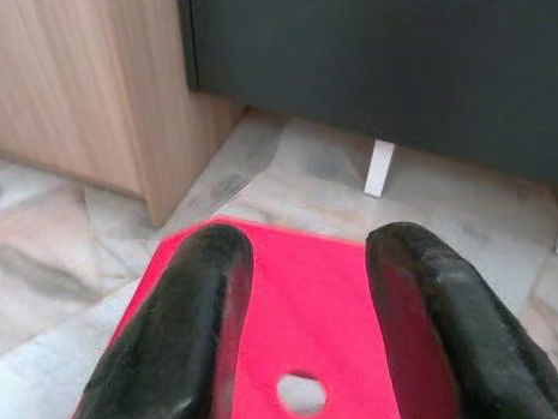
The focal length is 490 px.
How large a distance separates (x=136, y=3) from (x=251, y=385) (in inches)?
22.66

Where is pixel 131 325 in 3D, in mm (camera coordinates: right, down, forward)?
(-20, 16, 64)

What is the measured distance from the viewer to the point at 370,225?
95.4 cm

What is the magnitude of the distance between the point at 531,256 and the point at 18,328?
94.0 cm

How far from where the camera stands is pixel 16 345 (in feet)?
2.50

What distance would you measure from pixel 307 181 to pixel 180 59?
0.36 meters

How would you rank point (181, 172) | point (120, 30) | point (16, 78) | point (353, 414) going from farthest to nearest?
point (181, 172) → point (16, 78) → point (120, 30) → point (353, 414)

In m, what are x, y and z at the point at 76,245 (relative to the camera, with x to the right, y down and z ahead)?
(-0.381, 0.068, 0.896)

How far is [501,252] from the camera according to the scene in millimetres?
927

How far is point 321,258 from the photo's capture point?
35.7cm

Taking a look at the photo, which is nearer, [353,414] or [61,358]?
[353,414]

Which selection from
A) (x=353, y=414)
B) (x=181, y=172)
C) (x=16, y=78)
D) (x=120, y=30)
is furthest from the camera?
(x=181, y=172)

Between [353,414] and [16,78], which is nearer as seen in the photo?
[353,414]

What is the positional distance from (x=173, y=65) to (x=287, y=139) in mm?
375

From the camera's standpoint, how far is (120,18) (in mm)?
652

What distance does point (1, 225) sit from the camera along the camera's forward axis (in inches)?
36.50

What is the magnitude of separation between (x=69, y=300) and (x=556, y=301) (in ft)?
2.86

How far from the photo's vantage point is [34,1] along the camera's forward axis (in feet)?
2.12

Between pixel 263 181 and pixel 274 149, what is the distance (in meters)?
0.10

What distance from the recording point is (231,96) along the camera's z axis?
33.49 inches

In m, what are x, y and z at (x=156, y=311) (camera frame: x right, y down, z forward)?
(-0.017, 0.014, 0.064)

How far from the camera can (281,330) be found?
1.035 feet

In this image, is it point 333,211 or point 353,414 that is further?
point 333,211
